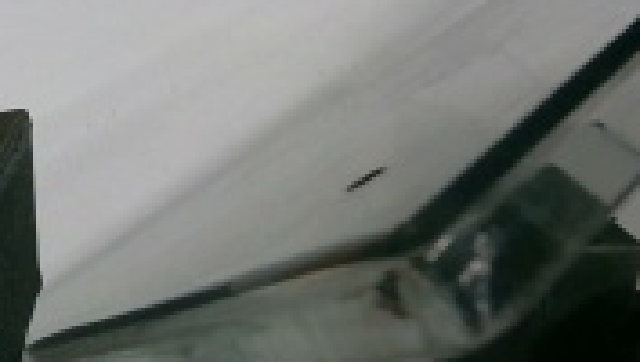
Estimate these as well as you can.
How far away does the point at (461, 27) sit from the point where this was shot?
31.4 centimeters
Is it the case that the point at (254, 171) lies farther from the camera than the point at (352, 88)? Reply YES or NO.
NO
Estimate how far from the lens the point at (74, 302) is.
19.5 centimeters
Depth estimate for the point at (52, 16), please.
25.6 centimeters
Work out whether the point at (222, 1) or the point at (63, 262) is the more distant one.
the point at (222, 1)
